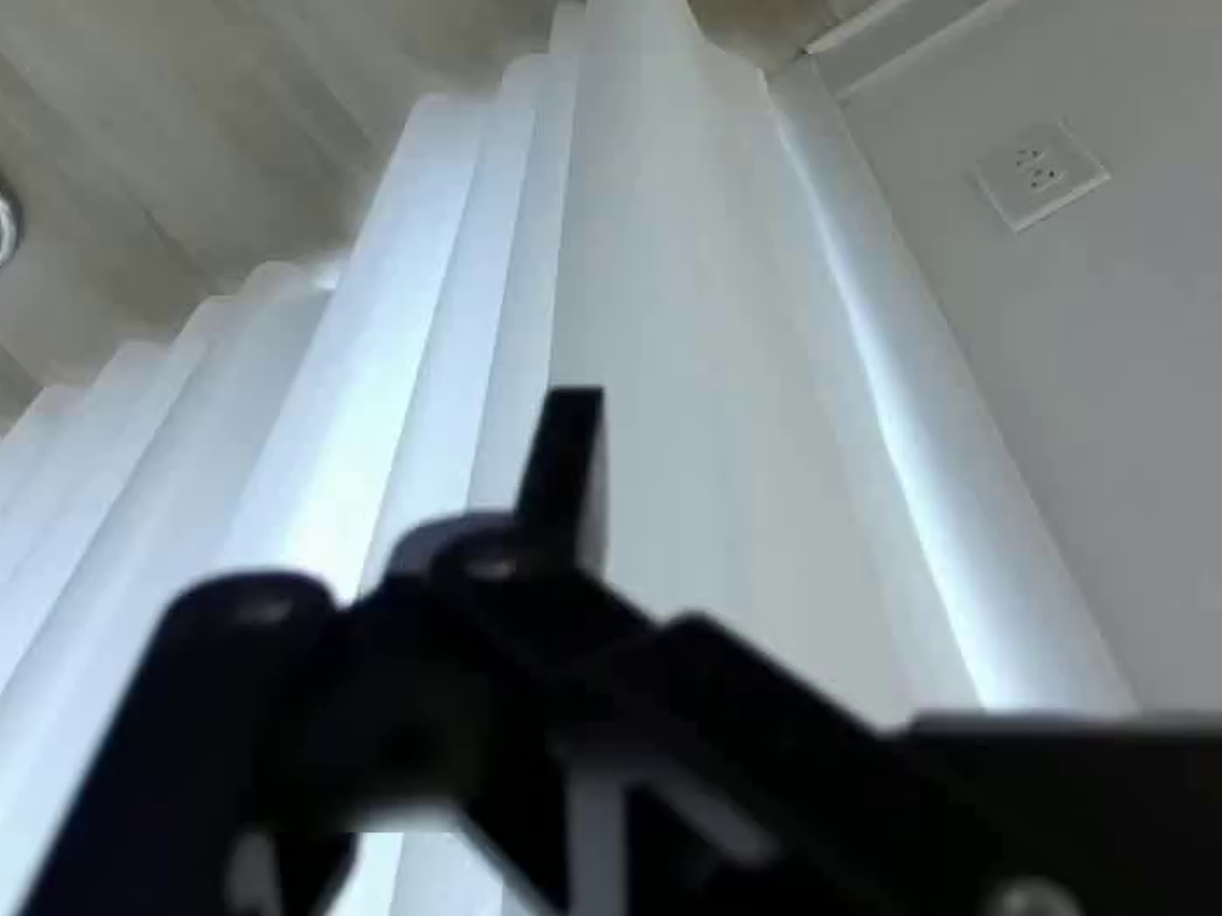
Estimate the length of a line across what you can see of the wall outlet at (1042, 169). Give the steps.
Real size: about 6.7 cm
Edges: (991, 203), (1078, 147)
Size in the image = sqrt((1078 - 991)^2 + (203 - 147)^2) = 103 px
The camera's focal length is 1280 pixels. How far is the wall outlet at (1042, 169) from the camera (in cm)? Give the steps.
Distance = focal length * real size / size in the image = 1280 * 6.7 / 103 = 83.3 cm
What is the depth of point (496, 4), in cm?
119.9
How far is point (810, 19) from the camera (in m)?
1.221
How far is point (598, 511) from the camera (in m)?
0.136
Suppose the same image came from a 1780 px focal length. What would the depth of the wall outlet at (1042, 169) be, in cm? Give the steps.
Distance = focal length * real size / size in the image = 1780 * 6.7 / 103 = 115.8 cm
